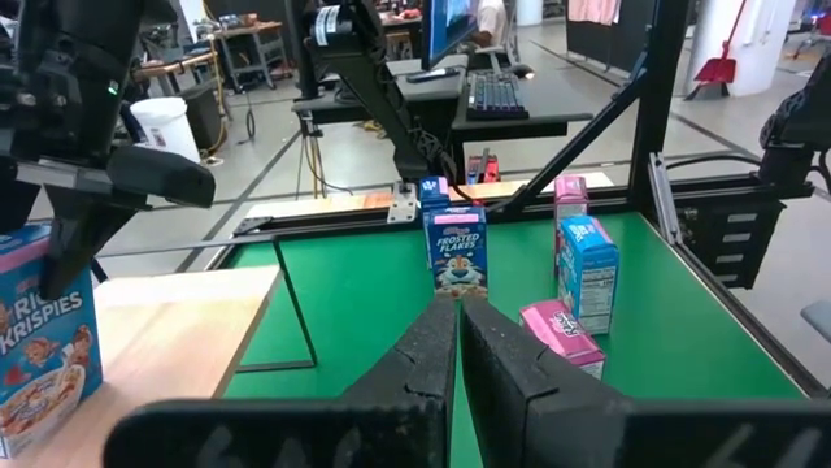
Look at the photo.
> If we only count the gripper's forward direction, how far is the blue box @ (457, 226) from the fingertips?
Options: 824 mm | 399 mm | 1702 mm
399 mm
